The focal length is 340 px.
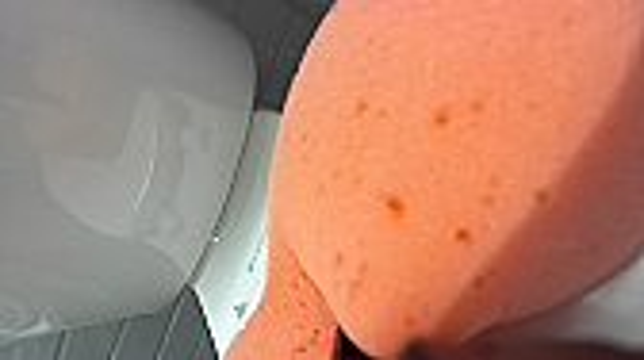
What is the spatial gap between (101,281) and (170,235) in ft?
0.238

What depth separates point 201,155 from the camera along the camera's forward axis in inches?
11.65

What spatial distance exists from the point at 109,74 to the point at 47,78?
0.036 meters

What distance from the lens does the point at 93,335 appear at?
0.520m

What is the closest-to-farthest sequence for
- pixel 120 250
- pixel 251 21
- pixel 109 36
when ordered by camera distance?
pixel 109 36, pixel 120 250, pixel 251 21

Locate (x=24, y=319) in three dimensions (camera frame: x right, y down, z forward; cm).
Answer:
(-25.1, 11.9, 28.9)

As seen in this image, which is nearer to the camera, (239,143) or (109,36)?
(109,36)

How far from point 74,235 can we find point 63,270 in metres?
0.036

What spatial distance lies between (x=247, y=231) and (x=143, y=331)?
0.405m

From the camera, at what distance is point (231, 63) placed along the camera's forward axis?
297mm

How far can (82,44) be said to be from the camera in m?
0.228

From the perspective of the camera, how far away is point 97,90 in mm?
240

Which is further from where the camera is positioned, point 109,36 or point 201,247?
point 201,247

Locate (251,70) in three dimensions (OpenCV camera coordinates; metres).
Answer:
(-0.057, -0.104, 0.311)

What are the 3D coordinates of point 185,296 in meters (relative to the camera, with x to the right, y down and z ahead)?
(-0.227, 0.204, 0.598)

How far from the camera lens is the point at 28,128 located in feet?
0.736

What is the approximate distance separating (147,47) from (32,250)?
18.0 centimetres

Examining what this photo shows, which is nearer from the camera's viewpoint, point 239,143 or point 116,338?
point 239,143

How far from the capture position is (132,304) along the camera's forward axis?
1.131 feet

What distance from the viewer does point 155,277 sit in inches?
13.07

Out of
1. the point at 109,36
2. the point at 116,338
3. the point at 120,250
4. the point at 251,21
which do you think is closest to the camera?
the point at 109,36

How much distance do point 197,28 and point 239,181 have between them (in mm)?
137

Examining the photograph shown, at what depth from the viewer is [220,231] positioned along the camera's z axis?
33.3cm
